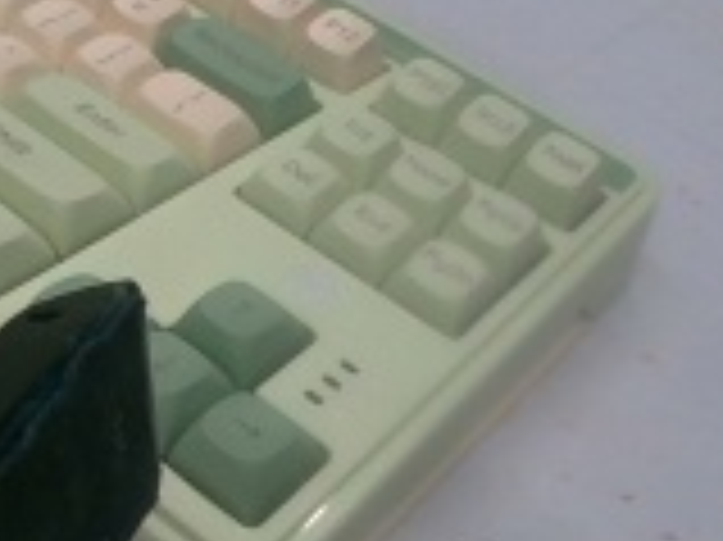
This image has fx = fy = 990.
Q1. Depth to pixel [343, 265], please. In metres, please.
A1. 0.20

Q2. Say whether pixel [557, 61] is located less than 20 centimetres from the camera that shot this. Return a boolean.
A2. false

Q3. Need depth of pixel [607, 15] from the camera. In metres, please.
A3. 0.38

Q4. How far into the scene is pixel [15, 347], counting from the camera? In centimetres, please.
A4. 9

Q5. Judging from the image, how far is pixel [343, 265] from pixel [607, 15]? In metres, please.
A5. 0.23

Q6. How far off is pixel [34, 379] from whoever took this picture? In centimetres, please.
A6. 8

